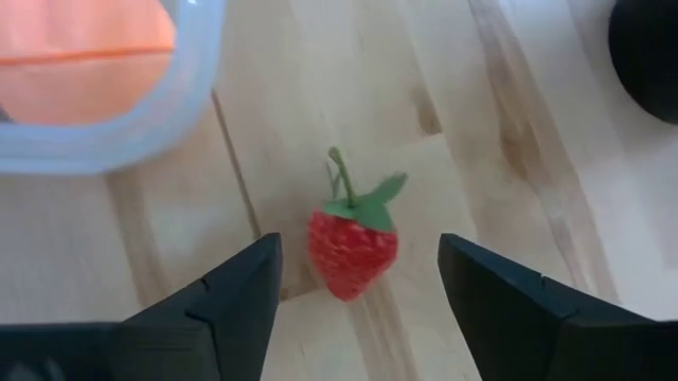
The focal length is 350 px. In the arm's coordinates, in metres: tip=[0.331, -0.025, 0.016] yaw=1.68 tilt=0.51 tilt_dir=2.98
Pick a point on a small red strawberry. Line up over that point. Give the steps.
Small red strawberry: pixel (353, 251)
Going straight down, the gripper lands at: (371, 249)
Error right in the picture ≈ -0.006 m
Error up in the picture ≈ 0.000 m
Picture right, in the arm's axes = (cos(yaw), sin(yaw)) = (cos(1.68), sin(1.68)) = (-0.109, 0.994)
Picture up, in the arm's axes = (-sin(yaw), cos(yaw)) = (-0.994, -0.109)
Move = error right × picture right + error up × picture up = -0.006 × (-0.109, 0.994) + 0.000 × (-0.994, -0.109) = (0.001, -0.006) m
Goal = tip + move = (0.331, -0.025) + (0.001, -0.006) = (0.332, -0.031) m
Length of the move = √(0.001² + (-0.006)²) = 0.006 m
Already lined up (within 0.02 m)? 0.006 < 0.02, so yes
